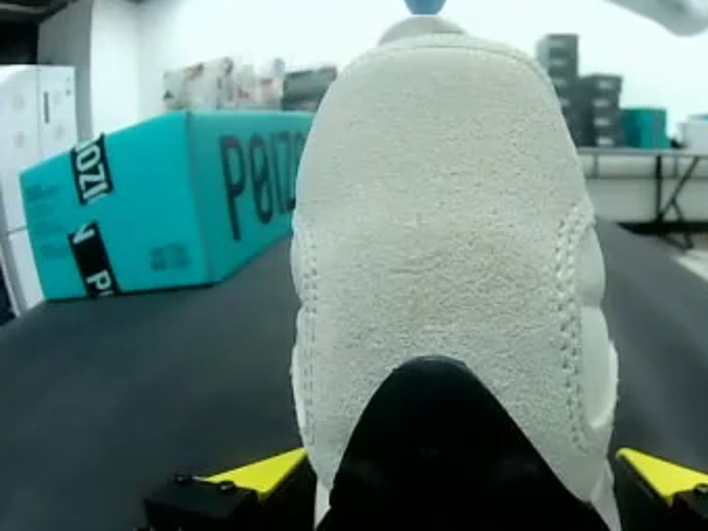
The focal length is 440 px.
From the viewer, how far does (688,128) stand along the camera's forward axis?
228.2cm

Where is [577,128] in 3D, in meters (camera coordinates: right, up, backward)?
(1.352, 0.894, -2.405)

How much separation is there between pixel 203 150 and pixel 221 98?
322.8 cm

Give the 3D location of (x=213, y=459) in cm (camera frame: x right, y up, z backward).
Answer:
(-6.1, -7.5, -16.1)

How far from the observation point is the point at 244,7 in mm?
3015

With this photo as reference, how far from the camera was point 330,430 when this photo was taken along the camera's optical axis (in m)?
0.088

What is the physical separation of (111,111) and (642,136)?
153.11 inches

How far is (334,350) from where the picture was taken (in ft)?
0.291

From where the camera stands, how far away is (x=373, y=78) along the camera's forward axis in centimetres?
9.1

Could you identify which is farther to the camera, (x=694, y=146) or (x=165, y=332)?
(x=694, y=146)

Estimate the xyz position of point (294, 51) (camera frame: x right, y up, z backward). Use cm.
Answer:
(-52.3, 158.7, -302.4)

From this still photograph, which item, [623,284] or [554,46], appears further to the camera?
[554,46]

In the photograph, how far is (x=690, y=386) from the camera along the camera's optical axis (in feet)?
0.458

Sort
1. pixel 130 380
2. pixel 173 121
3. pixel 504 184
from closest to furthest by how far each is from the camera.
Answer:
pixel 504 184 < pixel 130 380 < pixel 173 121

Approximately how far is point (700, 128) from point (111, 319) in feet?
10.973

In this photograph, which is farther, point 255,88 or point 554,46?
point 255,88

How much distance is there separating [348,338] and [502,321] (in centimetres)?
3.0

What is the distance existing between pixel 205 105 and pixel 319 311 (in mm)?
3641

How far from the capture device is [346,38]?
9.579ft

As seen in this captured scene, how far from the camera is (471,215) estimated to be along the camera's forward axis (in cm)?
8.1

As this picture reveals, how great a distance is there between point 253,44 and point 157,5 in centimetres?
116.9

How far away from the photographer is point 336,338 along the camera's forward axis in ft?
0.290

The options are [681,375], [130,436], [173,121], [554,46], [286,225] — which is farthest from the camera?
[554,46]
